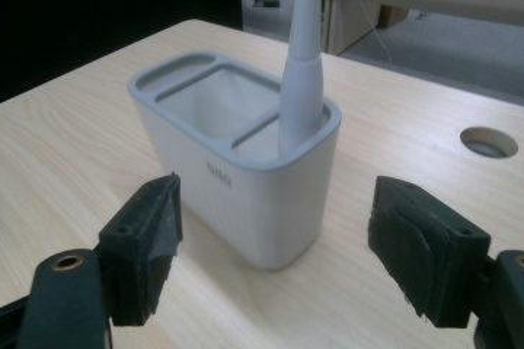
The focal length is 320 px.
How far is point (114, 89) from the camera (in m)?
0.449
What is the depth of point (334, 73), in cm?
42.9
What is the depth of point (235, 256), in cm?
24.9
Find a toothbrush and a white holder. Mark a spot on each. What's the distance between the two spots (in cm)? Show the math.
Toothbrush: pixel (302, 80), depth ≈ 15.7 cm
White holder: pixel (236, 166), depth ≈ 16.0 cm
Offset in the image plane ≈ 5.4 cm
Depth offset = 16.0 - 15.7 = 0.3 cm
Straight-line distance = √(offset in the image plane² + depth offset²) = √(5.4² + 0.3²) = 5.4 cm
